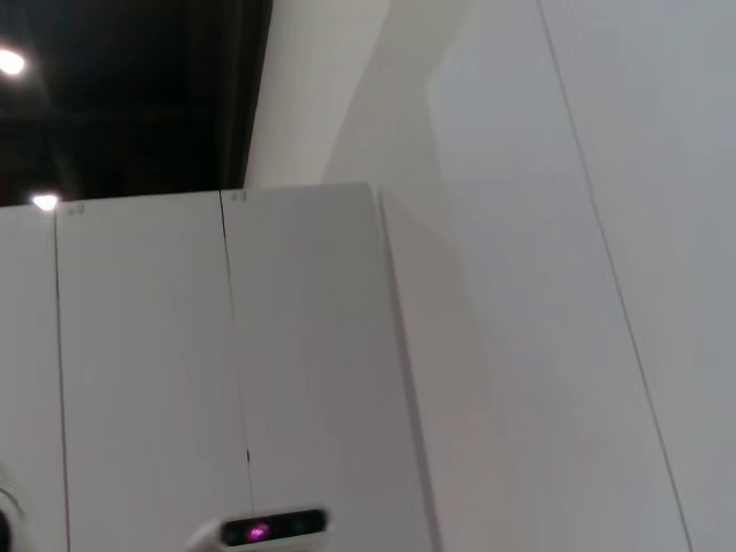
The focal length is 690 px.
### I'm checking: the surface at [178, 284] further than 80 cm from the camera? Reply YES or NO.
YES

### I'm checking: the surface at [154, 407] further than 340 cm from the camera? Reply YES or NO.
NO

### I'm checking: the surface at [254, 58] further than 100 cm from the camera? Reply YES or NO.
YES

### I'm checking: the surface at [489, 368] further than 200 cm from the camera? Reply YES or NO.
NO

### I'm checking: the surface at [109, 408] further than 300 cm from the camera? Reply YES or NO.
NO

